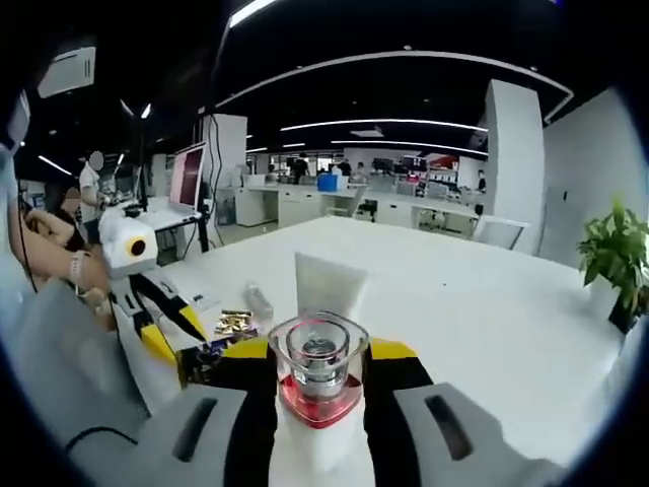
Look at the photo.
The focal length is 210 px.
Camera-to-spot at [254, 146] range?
5.20 meters
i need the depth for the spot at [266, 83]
2.82 meters
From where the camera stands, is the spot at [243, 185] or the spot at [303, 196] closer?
The spot at [303, 196]
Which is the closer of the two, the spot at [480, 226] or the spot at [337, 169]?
The spot at [480, 226]
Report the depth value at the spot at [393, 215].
2.32 meters
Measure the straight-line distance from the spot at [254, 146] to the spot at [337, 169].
3.13 meters
